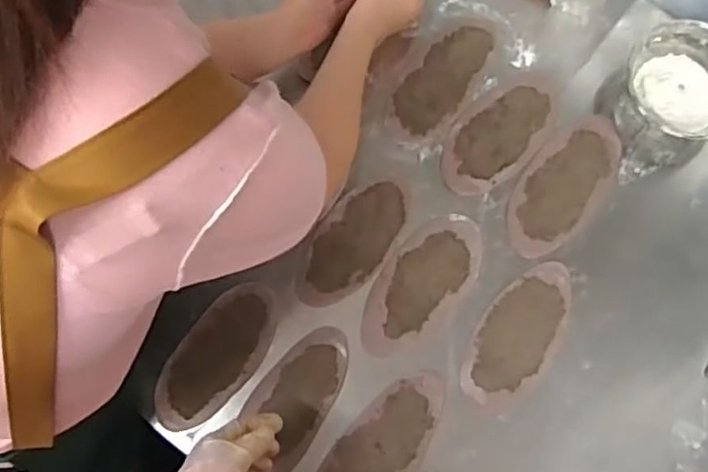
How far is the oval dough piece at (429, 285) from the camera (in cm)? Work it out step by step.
Opposite edges: (470, 219), (369, 353)
Physical size ≈ 19.3 cm
Apparent size = √((470 − 369)² + (353 − 219)²) = 168 px
Focal length ≈ 640 px
Distance = focal length × physical size ÷ apparent size = 640 × 19.3 ÷ 168 = 73.5 cm
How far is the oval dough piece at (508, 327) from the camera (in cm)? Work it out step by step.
Opposite edges: (562, 263), (478, 403)
Physical size ≈ 18.5 cm
Apparent size = √((562 − 478)² + (403 − 263)²) = 163 px
Distance = focal length × physical size ÷ apparent size = 640 × 18.5 ÷ 163 = 72.6 cm
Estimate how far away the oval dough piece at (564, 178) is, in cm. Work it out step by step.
Opposite edges: (611, 122), (515, 250)
Physical size ≈ 18.9 cm
Apparent size = √((611 − 515)² + (250 − 122)²) = 160 px
Distance = focal length × physical size ÷ apparent size = 640 × 18.9 ÷ 160 = 75.6 cm
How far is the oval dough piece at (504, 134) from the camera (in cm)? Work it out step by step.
Opposite edges: (545, 77), (451, 189)
Physical size ≈ 17.6 cm
Apparent size = √((545 − 451)² + (189 − 77)²) = 146 px
Distance = focal length × physical size ÷ apparent size = 640 × 17.6 ÷ 146 = 77.2 cm
